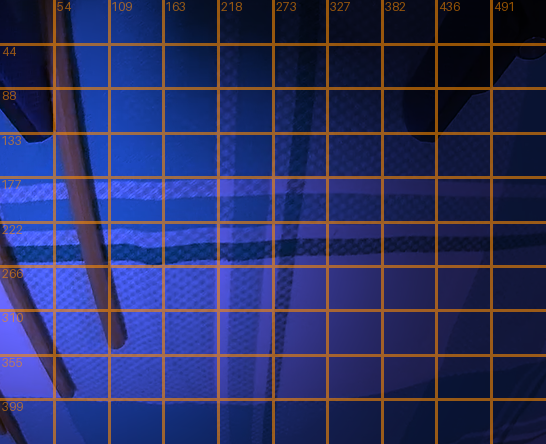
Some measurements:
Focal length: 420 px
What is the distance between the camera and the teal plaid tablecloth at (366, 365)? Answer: 149 mm
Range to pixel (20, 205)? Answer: 101 mm
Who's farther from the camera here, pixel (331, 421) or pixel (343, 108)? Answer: Pixel (331, 421)
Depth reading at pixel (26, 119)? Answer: 83 mm
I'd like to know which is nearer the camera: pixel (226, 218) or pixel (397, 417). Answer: Pixel (226, 218)
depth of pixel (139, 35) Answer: 87 mm
